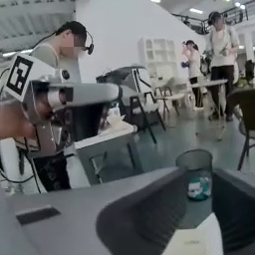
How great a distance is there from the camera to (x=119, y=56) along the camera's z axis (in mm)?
3342

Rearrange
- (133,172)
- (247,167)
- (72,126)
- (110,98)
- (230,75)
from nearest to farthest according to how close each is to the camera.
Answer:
(110,98), (72,126), (247,167), (133,172), (230,75)

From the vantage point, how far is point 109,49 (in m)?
3.209

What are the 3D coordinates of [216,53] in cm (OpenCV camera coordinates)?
(119.5, -105.8, 170.2)

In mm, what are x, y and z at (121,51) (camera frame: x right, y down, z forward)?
(-228, -1700, 3355)

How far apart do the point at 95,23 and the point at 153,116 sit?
2327 millimetres

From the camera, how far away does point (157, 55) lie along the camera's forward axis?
3.767m

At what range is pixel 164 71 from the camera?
389.8 cm

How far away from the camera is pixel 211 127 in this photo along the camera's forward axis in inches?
75.68

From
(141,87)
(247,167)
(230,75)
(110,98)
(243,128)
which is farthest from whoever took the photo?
(141,87)

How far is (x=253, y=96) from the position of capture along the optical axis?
525 millimetres

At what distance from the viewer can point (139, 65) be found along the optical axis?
252.4cm

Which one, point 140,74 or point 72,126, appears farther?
point 140,74

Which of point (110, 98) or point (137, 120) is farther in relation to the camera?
point (137, 120)

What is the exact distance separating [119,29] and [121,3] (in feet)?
2.468

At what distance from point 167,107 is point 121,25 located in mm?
2270

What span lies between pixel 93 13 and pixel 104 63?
1122 millimetres

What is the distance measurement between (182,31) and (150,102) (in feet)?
11.340

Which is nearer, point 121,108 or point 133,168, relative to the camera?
point 133,168

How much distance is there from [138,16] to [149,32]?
0.513 metres

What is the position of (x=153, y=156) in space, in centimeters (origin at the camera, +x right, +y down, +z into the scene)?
(27.6, 33.0, 171.9)

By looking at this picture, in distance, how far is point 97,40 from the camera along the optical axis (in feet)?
9.998

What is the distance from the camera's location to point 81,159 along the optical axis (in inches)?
43.48
